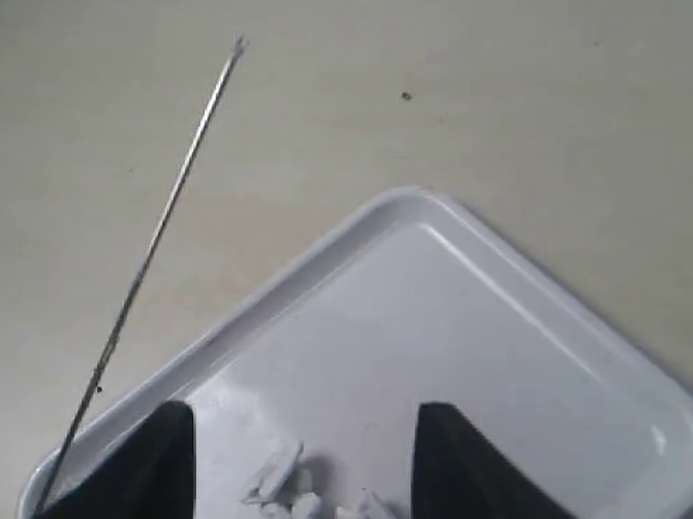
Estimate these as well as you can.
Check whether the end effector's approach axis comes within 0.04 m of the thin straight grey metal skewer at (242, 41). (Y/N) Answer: N
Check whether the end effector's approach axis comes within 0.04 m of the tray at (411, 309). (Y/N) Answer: N
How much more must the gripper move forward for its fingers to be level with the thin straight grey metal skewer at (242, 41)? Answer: roughly 401 mm
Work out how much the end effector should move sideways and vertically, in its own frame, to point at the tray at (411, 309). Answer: right 50 mm and down 60 mm
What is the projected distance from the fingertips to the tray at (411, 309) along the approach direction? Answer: roughly 195 mm
